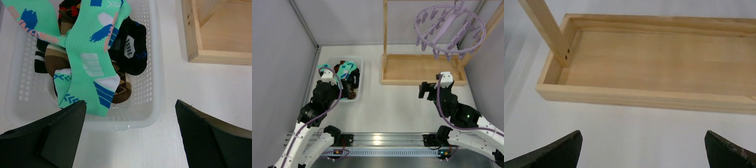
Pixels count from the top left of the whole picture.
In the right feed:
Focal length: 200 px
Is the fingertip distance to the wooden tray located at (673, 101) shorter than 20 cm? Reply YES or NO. NO
